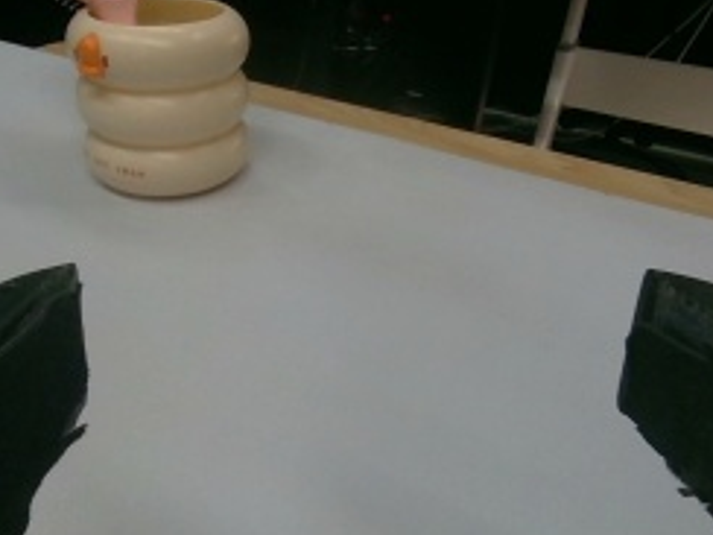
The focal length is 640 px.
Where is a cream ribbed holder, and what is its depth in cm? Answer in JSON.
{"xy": [162, 83], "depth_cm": 33.4}
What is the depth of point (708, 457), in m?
0.08
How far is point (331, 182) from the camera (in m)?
0.40
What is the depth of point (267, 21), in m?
1.60
